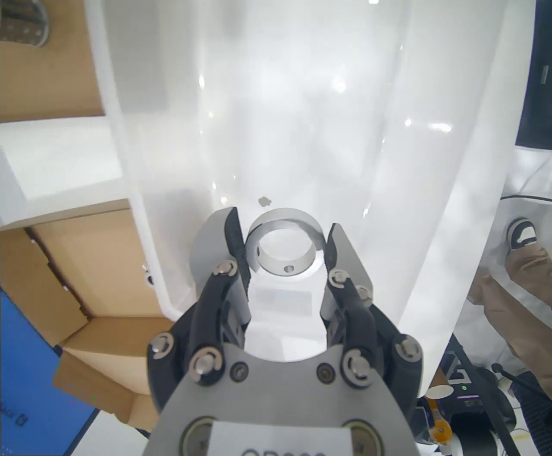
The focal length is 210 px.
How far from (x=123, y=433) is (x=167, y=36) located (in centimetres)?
313.0

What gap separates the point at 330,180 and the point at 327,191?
1.2 cm

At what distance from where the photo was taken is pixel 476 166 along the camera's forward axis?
0.584 ft

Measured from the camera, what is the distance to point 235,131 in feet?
0.652

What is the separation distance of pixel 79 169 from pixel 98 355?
29.2 cm

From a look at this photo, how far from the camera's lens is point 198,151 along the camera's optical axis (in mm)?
208

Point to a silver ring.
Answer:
[284,264]

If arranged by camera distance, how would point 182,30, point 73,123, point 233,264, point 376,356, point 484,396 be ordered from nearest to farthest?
point 376,356, point 233,264, point 182,30, point 73,123, point 484,396

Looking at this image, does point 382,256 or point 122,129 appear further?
point 382,256

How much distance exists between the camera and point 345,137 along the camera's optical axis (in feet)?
0.625

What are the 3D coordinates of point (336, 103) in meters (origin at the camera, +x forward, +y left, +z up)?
(0.179, -0.056, 0.110)

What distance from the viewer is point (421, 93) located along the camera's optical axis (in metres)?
0.166

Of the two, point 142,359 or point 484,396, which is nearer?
point 142,359

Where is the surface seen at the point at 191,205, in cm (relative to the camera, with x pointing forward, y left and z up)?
(20.5, 8.1, 2.3)

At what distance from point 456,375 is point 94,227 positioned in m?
1.535

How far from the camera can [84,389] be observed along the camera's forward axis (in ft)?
1.149

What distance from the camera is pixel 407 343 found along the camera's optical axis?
0.071 m

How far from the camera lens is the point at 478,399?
879 mm
